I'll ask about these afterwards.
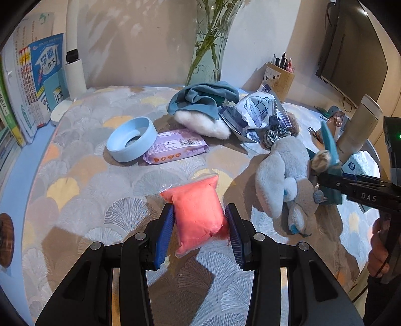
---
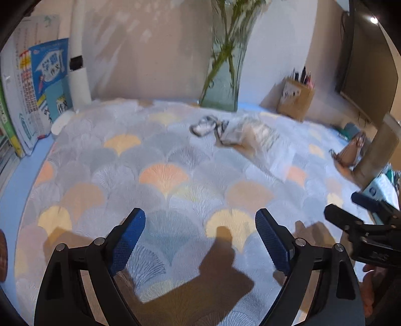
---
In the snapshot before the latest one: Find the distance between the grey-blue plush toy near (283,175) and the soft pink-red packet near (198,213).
10.5 cm
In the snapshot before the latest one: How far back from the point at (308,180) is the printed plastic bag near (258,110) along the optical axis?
5.3 cm
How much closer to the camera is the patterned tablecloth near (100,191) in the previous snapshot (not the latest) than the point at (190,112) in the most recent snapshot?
14.6 cm
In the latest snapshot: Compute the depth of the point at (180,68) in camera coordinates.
31.3 cm
